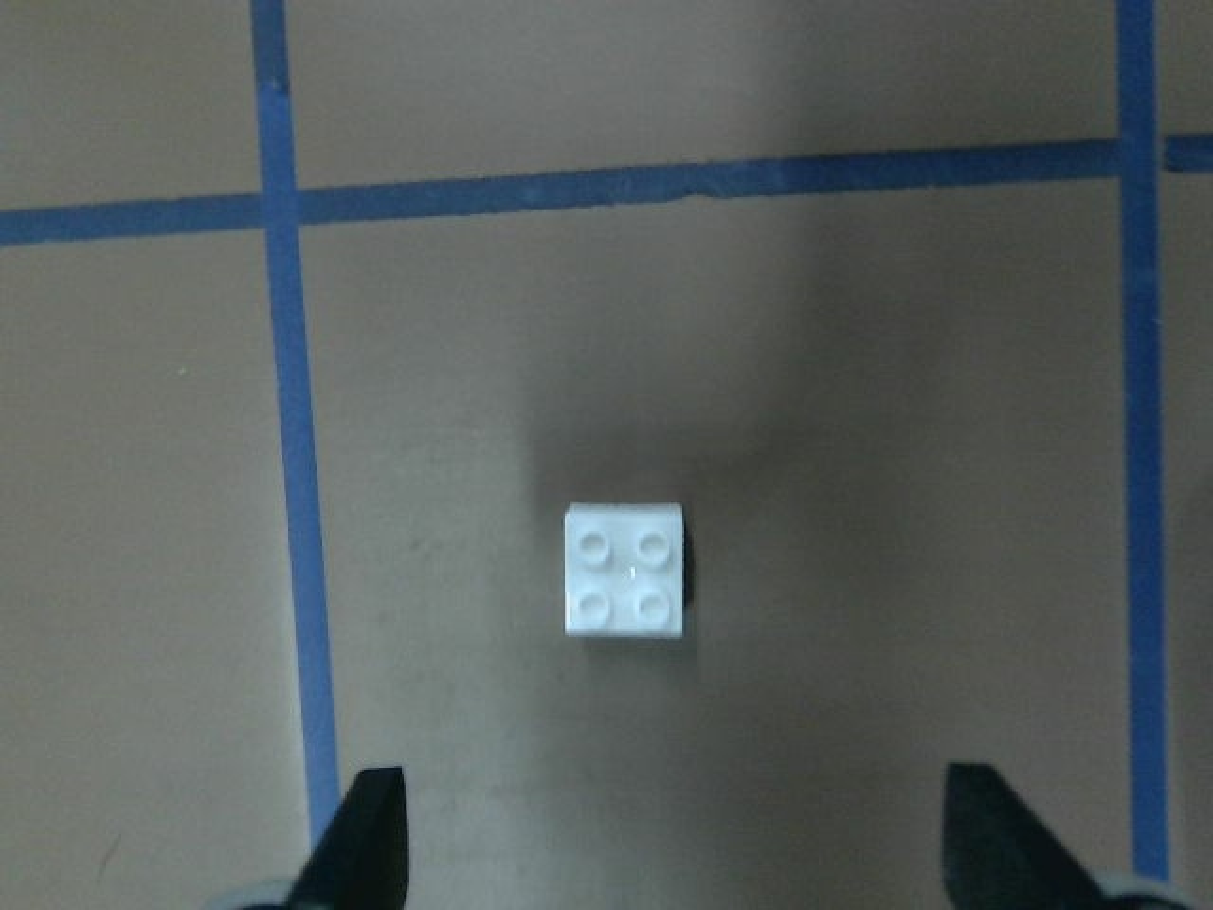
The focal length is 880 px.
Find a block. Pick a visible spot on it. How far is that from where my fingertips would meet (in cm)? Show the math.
Where the fingertips would meet: at (679, 773), depth ≈ 16.0 cm
Block: at (620, 548), depth ≈ 23.6 cm
Forward = object depth - fingertip depth = 23.6 - 16.0 = 7.6 cm
Right of the fingertips ≈ -1.0 cm
Down from the fingertips ≈ -3.3 cm
Straight-line distance = sqrt(forward^2 + right^2 + down^2) = sqrt(7.6^2 + (-1.0)^2 + (-3.3)^2) = 8.3 cm
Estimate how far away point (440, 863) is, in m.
0.27
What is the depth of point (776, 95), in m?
0.24
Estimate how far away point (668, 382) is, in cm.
25.0
